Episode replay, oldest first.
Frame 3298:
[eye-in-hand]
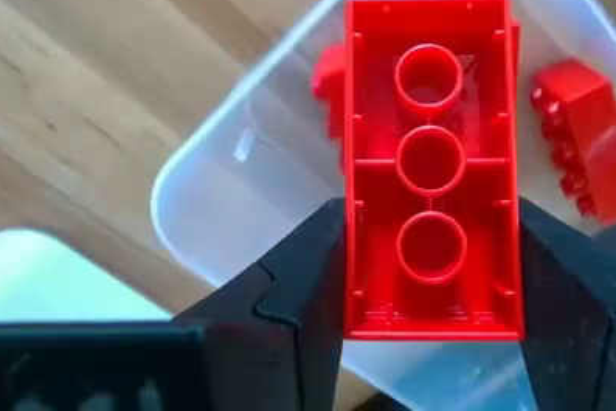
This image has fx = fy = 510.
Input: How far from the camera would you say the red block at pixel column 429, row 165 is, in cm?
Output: 9.8 centimetres
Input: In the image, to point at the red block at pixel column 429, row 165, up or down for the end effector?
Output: up
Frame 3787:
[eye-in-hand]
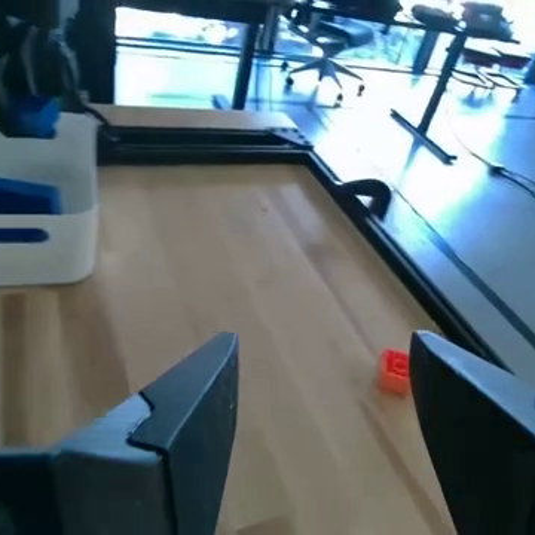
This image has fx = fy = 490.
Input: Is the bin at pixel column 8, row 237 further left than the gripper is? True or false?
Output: true
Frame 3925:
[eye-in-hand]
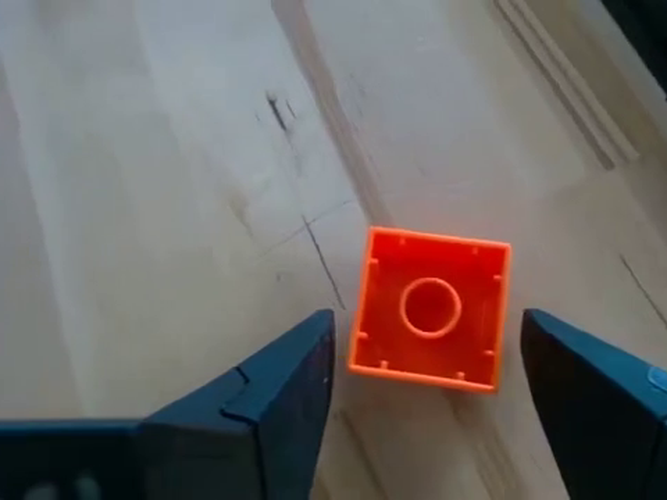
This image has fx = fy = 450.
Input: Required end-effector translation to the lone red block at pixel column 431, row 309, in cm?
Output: 0.2 centimetres left, 0.8 centimetres up and 0.6 centimetres back
